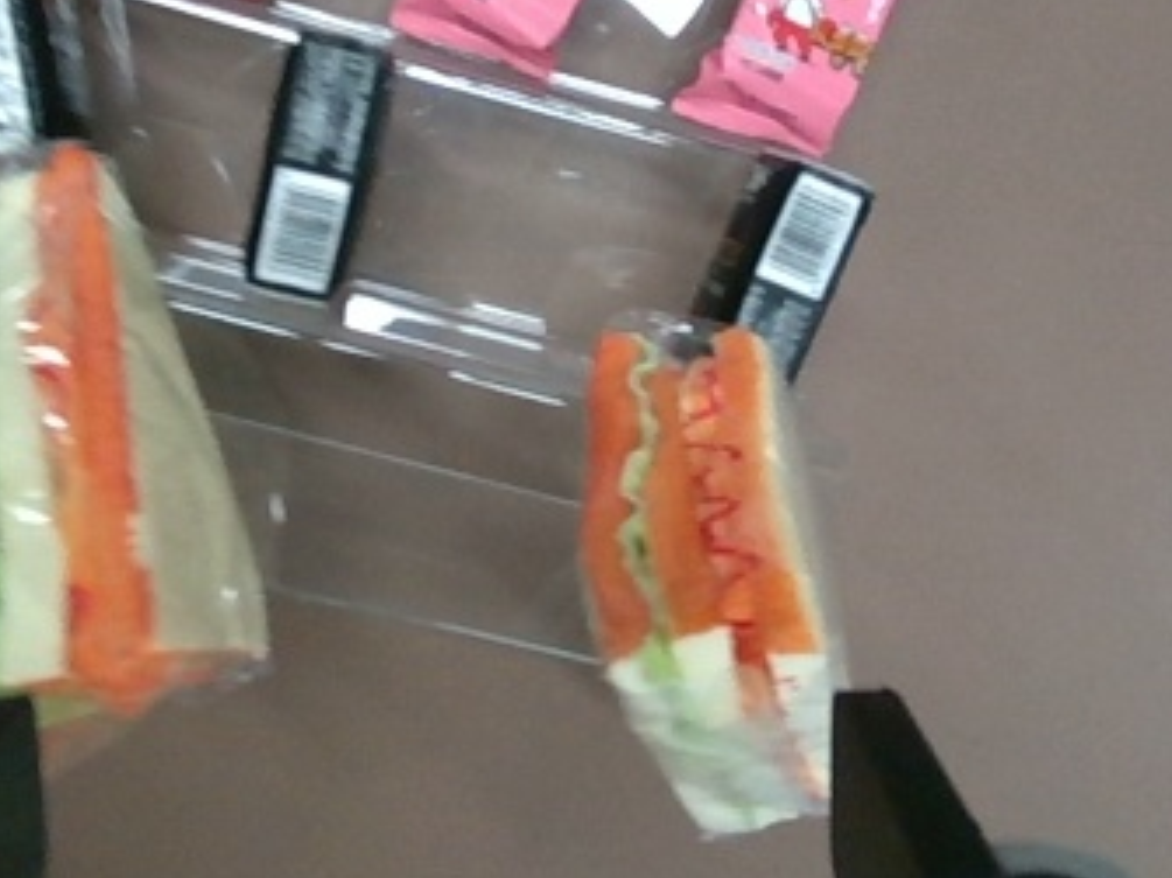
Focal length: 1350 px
Which image half, left or right, should the arm drop a lid in so it shares a side with the paler sandwich?
a. right b. left
=> b. left
In image terms, which way, right or left, should the gripper shift to go from the black packets located at (316, 162) over to the paler sandwich?
a. left b. right
=> a. left
For someone looking through this camera's viewfinder, is the black packets located at (316, 162) on their right or left?
a. right b. left
=> b. left
If you index the photo as a matrix with rows counted from the top, does the paler sandwich sit in an earlier row than the black packets located at (316, 162)?
a. no b. yes
=> a. no
